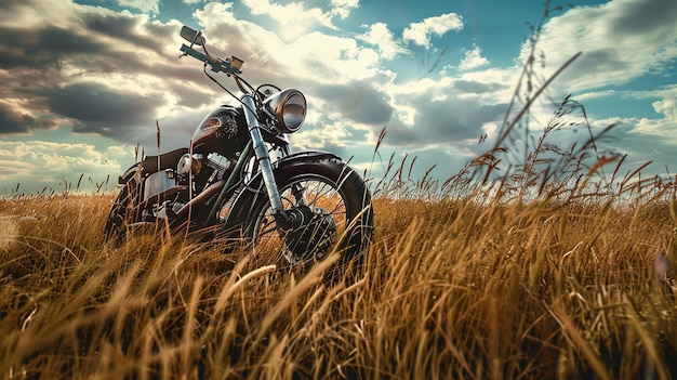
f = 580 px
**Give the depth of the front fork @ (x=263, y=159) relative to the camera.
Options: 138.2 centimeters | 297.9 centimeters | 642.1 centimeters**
297.9 centimeters

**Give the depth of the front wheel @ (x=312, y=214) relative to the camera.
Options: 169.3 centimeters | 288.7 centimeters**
288.7 centimeters

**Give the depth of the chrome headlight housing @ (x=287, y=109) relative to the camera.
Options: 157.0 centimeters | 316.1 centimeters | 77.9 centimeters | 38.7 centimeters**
316.1 centimeters

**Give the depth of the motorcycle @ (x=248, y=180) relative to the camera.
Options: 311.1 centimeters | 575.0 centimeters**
311.1 centimeters

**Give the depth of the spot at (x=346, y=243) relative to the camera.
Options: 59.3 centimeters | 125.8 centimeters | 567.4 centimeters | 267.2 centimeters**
267.2 centimeters

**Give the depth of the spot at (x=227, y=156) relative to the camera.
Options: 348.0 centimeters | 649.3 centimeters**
348.0 centimeters

